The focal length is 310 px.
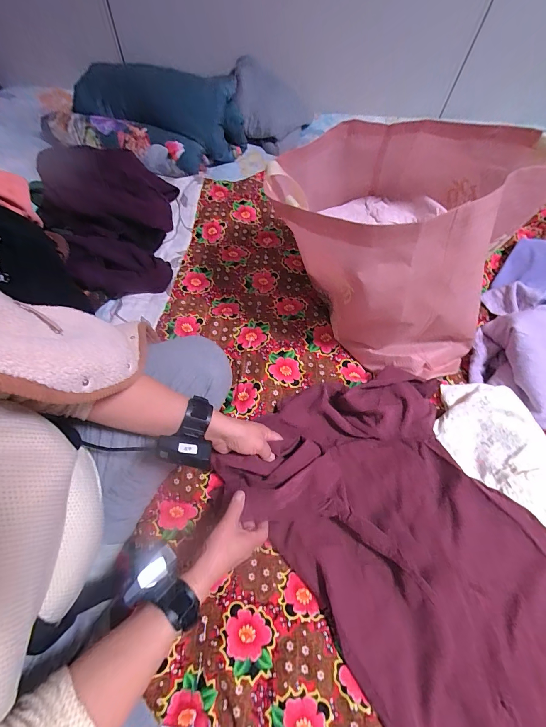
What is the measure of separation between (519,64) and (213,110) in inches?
39.91

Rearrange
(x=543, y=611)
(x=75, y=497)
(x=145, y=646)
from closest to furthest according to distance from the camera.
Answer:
(x=145, y=646)
(x=75, y=497)
(x=543, y=611)

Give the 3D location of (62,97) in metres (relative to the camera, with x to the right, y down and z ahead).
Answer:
(-0.677, -0.858, 0.991)

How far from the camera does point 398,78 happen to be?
3.301 feet

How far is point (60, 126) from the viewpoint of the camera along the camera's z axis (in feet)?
3.00

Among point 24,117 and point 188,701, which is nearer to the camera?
point 188,701

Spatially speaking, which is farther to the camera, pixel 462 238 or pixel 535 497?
pixel 535 497

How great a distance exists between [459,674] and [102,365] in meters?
0.58

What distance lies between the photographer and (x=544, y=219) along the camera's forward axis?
743 mm

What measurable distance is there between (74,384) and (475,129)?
662mm

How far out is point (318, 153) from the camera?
53.1 cm

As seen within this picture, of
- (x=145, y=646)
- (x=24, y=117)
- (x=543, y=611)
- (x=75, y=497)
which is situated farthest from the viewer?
(x=24, y=117)

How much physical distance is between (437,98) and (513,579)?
4.734 feet

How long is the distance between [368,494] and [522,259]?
642 millimetres

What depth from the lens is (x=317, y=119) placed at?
106.6 cm

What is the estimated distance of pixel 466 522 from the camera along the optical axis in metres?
0.45

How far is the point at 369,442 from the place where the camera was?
545 millimetres

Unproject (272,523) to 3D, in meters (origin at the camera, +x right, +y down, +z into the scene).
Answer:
(-0.001, 0.261, 0.502)

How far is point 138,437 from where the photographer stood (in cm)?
44.7

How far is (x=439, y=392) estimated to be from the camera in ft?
1.94

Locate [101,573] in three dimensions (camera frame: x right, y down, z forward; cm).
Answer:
(-25.7, 31.5, 46.1)

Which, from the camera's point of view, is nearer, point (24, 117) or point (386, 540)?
point (386, 540)

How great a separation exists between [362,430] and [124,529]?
424 mm
